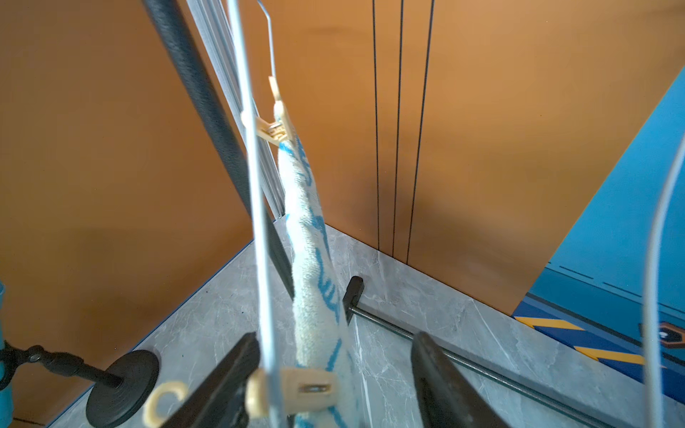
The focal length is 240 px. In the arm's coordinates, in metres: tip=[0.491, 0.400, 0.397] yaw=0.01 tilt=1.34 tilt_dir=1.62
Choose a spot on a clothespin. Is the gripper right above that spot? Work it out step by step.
Clothespin: at (295, 388)
Where the gripper would land: below the image
Error right in the image: about -0.014 m
Error up in the image: about -0.014 m (measured parallel to the ground, though from here the point appears above the landing spot)
Image right, in the arm's axes = (cos(yaw), sin(yaw)) = (cos(0.01), sin(0.01)) = (1.000, 0.010)
Image up, in the arm's axes = (-sin(yaw), cos(yaw)) = (-0.010, 1.000)
Move = error right * image right + error up * image up = -0.014 * (1.000, 0.010) + (-0.014) * (-0.010, 1.000) = (-0.014, -0.014) m
Target = tip + move = (0.491, 0.400) + (-0.014, -0.014) = (0.477, 0.386) m
Distance to move = sqrt((-0.014)^2 + (-0.014)^2) = 0.01980 m
Lined up (within 0.02 m)? 0.01980 < 0.02, so yes
